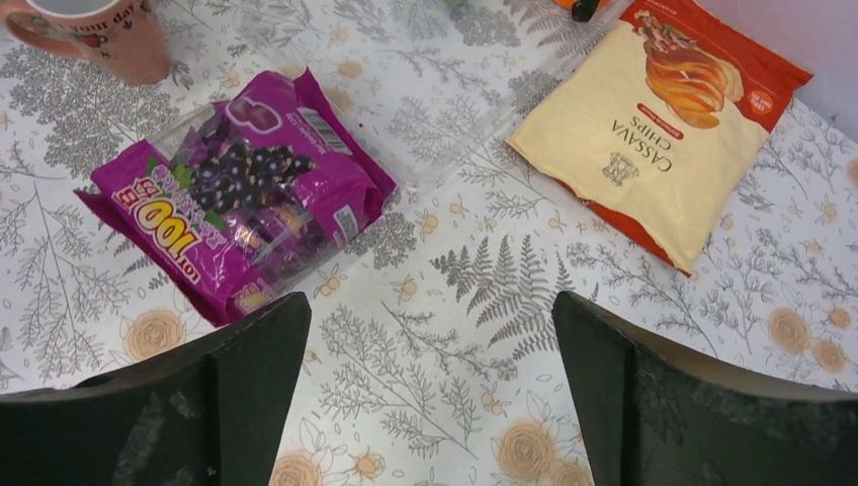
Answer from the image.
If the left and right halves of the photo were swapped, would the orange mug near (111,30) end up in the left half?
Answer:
no
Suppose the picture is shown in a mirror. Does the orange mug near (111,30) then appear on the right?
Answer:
yes
